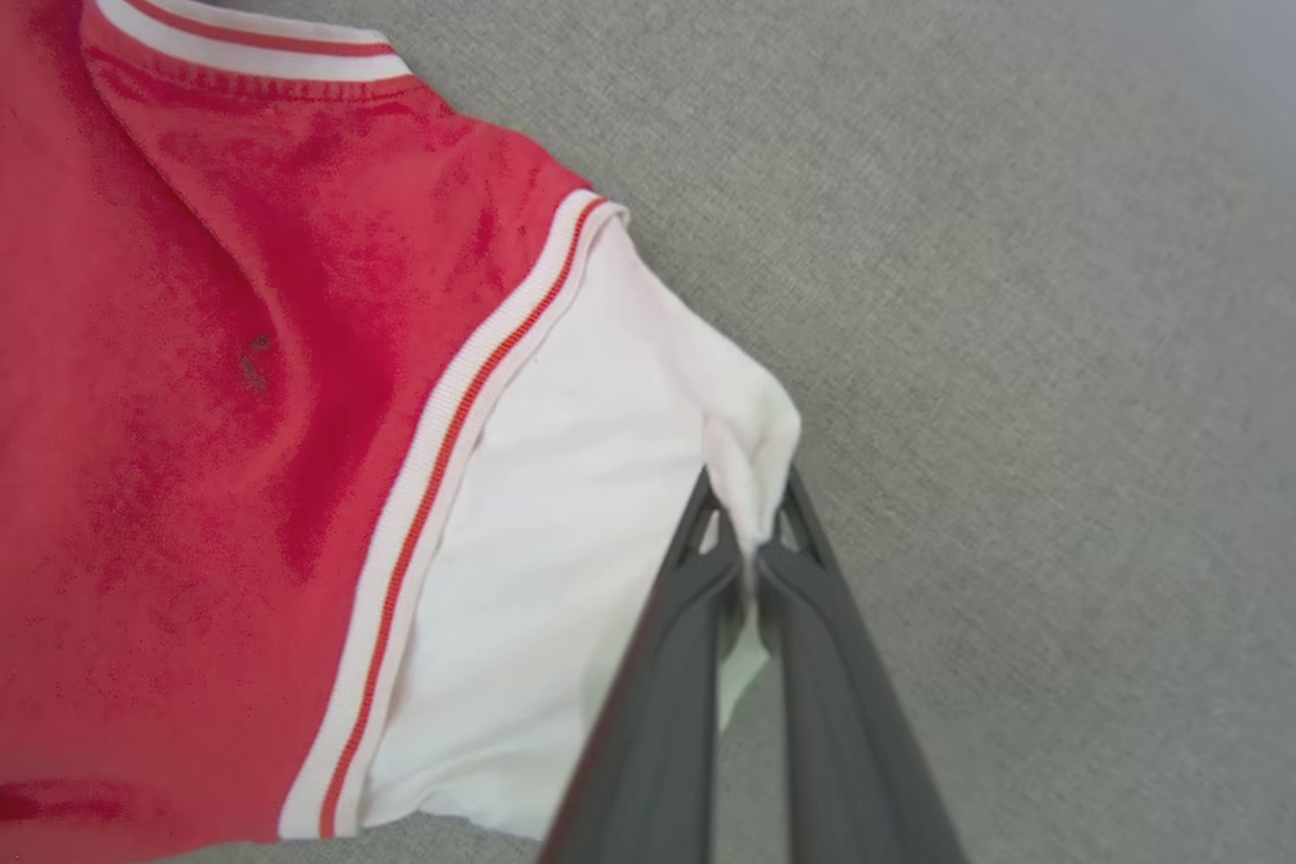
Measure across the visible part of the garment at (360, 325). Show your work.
Actual size ≈ 20.7 cm
Opposite edges: (360, 31), (360, 824)
Apparent size = 824 - 31 = 793 px
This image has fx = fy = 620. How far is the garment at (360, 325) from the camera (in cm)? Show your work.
Depth = focal length * actual size / apparent size = 620 * 20.7 / 793 = 16.2 cm
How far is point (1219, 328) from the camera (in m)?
0.210
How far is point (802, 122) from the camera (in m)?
0.193
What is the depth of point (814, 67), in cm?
19.7
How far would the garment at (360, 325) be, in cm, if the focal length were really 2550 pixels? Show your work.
Depth = focal length * actual size / apparent size = 2550 * 20.7 / 793 = 66.6 cm
